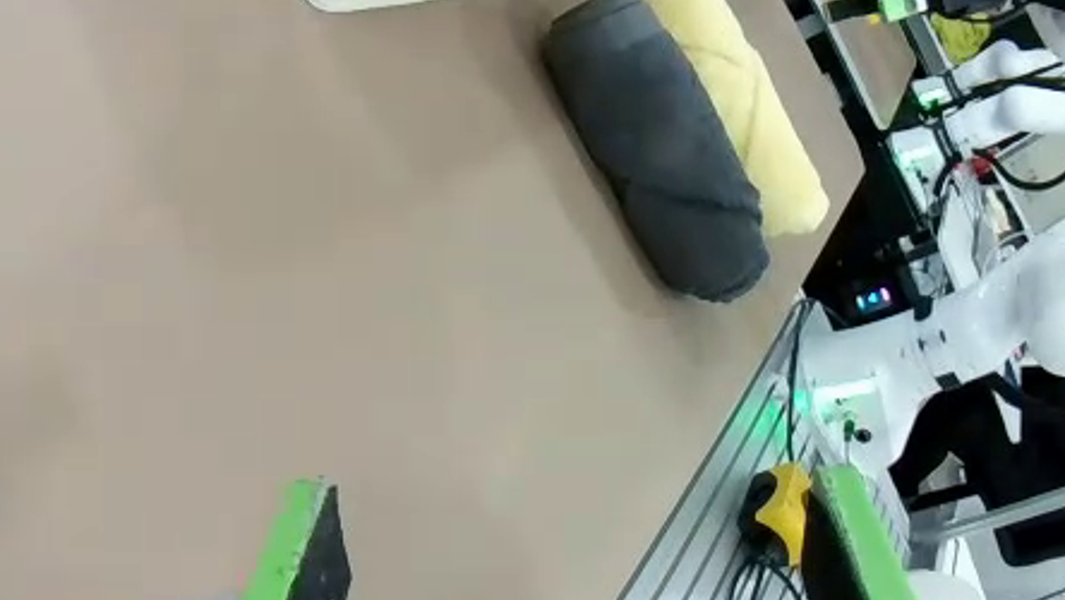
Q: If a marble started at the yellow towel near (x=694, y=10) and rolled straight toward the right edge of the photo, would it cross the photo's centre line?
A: no
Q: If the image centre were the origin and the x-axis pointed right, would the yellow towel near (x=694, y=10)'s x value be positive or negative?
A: positive
